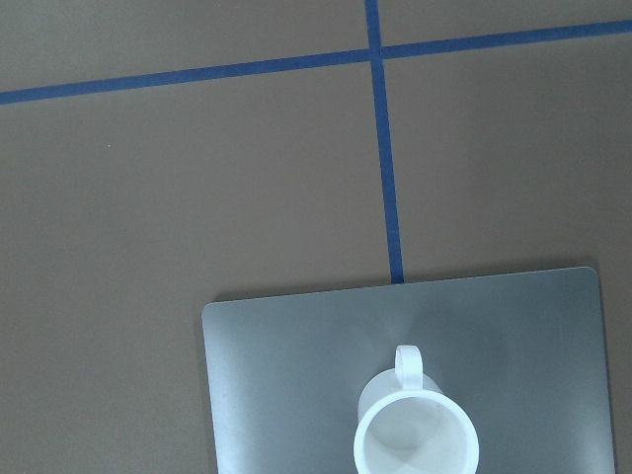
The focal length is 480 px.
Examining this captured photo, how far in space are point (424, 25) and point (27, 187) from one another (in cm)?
33.4

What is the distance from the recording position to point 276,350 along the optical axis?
0.36 m

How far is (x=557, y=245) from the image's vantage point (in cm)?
36.2

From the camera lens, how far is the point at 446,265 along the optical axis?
366 mm

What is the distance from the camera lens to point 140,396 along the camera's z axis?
0.38 m

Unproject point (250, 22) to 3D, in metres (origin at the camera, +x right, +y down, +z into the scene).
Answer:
(-0.082, -0.164, 0.368)

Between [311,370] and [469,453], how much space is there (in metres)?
0.13

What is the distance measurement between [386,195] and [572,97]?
15.7 cm

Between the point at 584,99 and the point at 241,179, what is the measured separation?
266mm

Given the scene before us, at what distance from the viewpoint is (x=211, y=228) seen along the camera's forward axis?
37.2cm

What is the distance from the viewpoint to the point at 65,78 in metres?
0.38

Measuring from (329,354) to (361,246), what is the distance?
0.08m

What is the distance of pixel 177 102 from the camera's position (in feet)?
1.22

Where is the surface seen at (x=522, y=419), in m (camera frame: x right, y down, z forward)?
(0.121, 0.134, 0.354)

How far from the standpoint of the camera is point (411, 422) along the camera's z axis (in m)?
0.34

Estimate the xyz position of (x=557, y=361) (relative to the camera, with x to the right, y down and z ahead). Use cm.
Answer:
(14.7, 9.2, 35.4)

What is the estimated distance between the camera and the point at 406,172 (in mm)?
366

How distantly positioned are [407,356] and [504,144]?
17.4 centimetres
